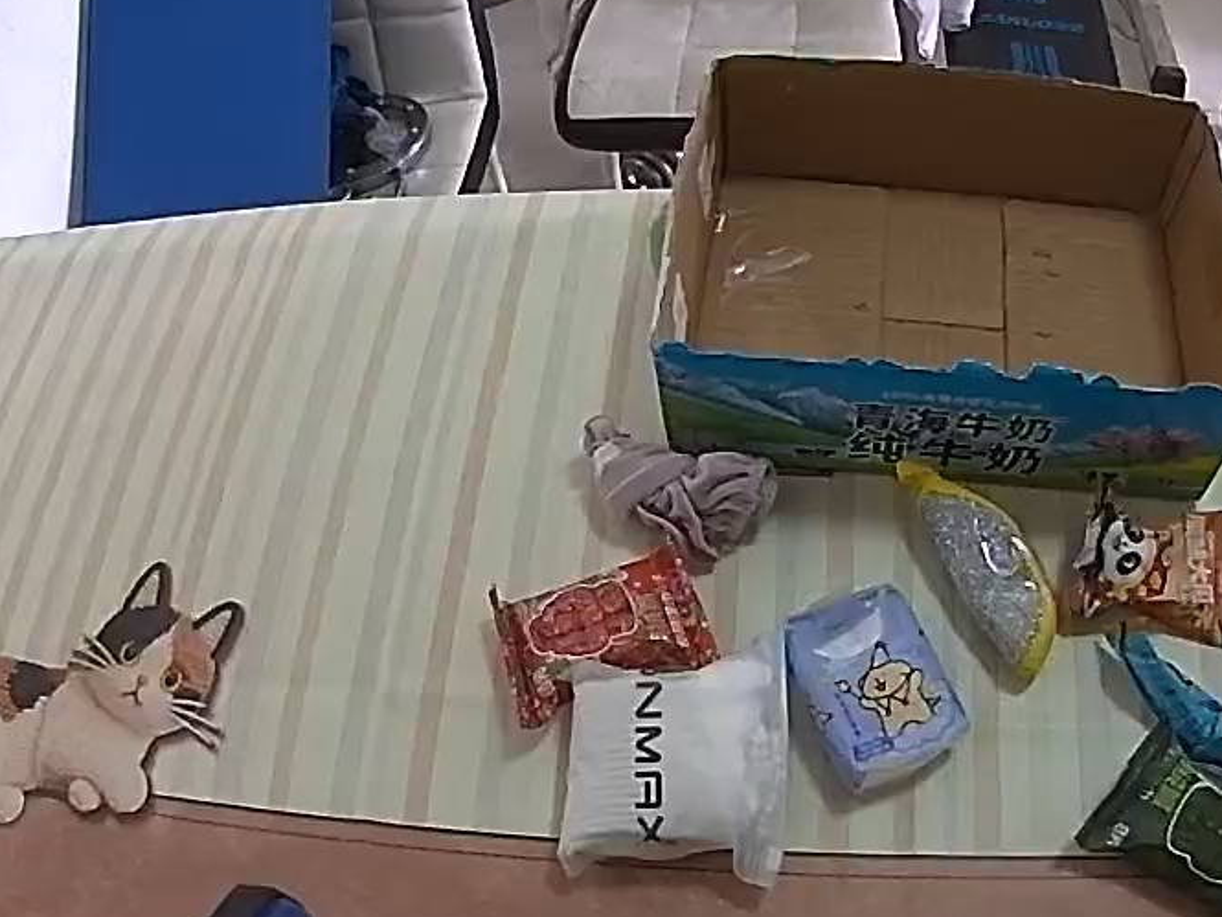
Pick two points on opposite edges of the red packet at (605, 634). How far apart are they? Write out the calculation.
Real span ≈ 11.1 cm
Edge pixels: (504, 660), (702, 611)
Span in the image = √((702 − 504)² + (660 − 611)²) = 204 px
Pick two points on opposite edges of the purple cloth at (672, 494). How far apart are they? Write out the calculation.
Real span ≈ 10.5 cm
Edge pixels: (592, 474), (761, 517)
Span in the image = √((761 − 592)² + (517 − 474)²) = 174 px
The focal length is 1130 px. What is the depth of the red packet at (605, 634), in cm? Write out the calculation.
Distance from the camera = focal length × real span / span in the image = 1130 × 11.1 / 204 = 61.5 cm
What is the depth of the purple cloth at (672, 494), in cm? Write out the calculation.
Distance from the camera = focal length × real span / span in the image = 1130 × 10.5 / 174 = 68.2 cm
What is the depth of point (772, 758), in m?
0.56
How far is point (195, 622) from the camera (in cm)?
62.2
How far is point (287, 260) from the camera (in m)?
0.75
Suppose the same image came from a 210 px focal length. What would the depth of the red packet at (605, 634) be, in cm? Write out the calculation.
Distance from the camera = focal length × real span / span in the image = 210 × 11.1 / 204 = 11.4 cm
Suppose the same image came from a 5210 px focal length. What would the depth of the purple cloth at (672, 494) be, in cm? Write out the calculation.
Distance from the camera = focal length × real span / span in the image = 5210 × 10.5 / 174 = 314.4 cm
